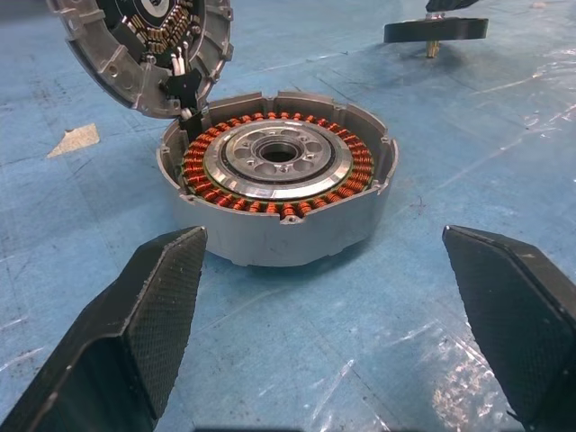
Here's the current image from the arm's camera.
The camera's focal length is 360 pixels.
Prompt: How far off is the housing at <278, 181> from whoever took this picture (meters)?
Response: It's about 0.135 meters away.

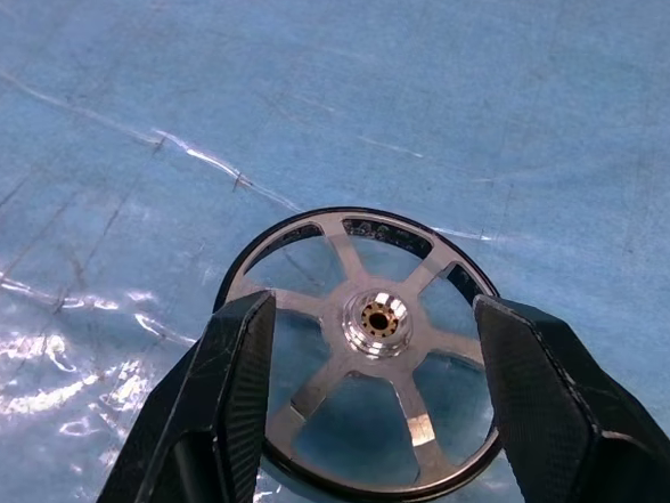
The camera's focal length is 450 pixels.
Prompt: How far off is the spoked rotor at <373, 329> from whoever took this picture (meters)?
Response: It's about 0.125 meters away.

